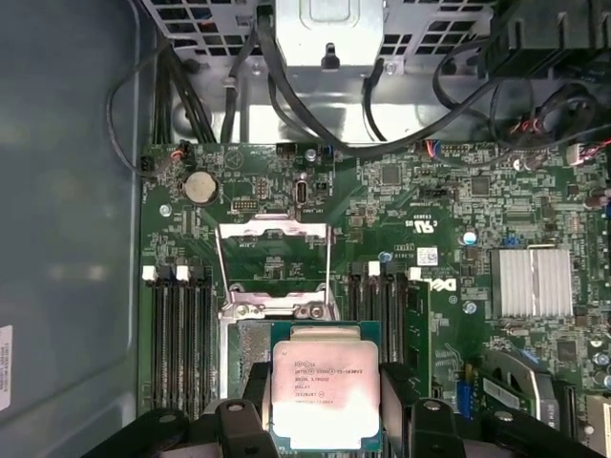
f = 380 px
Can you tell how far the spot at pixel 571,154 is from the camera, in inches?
9.5 inches
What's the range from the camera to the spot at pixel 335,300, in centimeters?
24.1 centimeters
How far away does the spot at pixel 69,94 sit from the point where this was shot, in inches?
6.9 inches
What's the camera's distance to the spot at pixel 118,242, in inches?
8.8 inches
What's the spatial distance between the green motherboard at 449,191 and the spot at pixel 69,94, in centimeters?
21.9 centimeters
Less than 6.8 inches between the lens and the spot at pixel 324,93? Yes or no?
no
